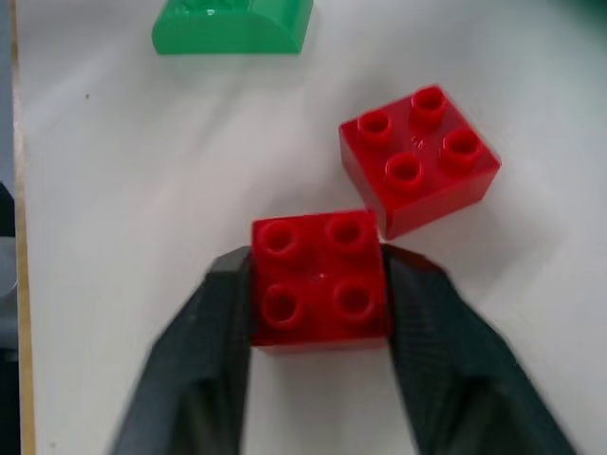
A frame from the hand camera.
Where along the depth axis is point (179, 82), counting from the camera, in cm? Point (179, 82) sits about 15.2 cm away.
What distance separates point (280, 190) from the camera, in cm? It's 12.1 cm away.
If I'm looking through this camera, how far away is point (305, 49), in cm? Roughly 14.6 cm from the viewpoint.
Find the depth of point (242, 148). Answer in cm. Roughly 13.2 cm.
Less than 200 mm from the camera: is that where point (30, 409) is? Yes.
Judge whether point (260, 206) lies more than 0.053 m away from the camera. Yes.
